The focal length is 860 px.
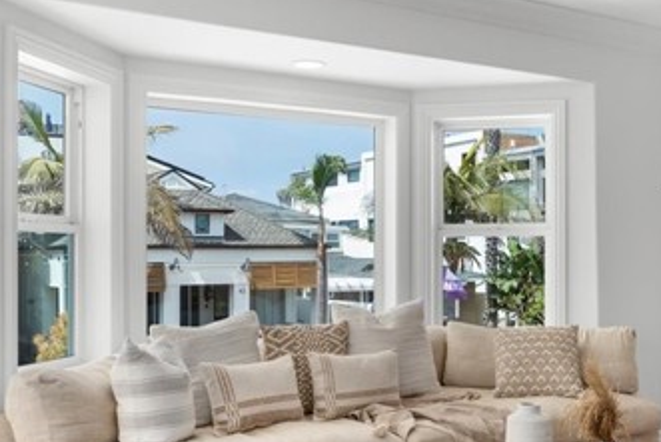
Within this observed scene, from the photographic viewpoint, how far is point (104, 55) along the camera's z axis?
13.9 ft

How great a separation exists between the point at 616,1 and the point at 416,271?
191cm

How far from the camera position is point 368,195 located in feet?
17.4

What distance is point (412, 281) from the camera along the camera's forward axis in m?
5.20

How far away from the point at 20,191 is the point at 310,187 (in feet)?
5.66

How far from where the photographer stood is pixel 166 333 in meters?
3.85

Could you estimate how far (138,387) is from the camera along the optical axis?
326 centimetres

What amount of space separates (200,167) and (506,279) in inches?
77.5

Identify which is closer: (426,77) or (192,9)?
(192,9)

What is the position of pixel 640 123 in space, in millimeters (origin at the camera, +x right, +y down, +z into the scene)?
(1870, -593, 5086)

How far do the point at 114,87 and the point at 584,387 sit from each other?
2.82 meters

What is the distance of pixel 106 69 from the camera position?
4256 mm

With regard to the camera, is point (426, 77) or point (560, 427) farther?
point (426, 77)

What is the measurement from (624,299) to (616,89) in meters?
1.25

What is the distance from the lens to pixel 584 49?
16.2 ft

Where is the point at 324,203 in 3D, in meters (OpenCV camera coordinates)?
(-0.03, -0.10, 5.16)

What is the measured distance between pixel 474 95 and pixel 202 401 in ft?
8.43

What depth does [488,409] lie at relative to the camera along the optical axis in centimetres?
398

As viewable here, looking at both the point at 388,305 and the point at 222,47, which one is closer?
the point at 222,47

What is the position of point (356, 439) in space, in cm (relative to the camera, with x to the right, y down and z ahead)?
(11, 89, 347)

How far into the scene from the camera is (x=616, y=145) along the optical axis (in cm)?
500
